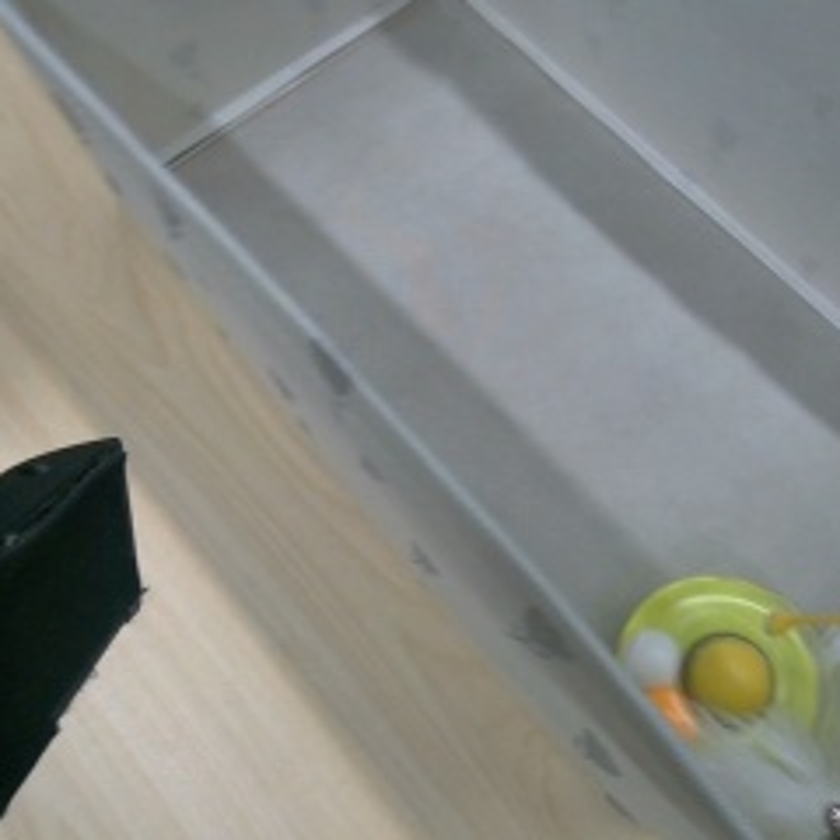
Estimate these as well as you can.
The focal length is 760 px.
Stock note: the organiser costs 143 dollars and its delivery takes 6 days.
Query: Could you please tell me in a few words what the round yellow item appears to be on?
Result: A round green dish-like object
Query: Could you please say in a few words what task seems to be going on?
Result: Picking or placing objects
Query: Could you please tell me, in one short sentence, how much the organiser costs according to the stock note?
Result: The organiser costs 143 dollars.
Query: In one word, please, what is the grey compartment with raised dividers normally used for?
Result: Storage
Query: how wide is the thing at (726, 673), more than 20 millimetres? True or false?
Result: true
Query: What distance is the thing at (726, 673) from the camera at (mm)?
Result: 309
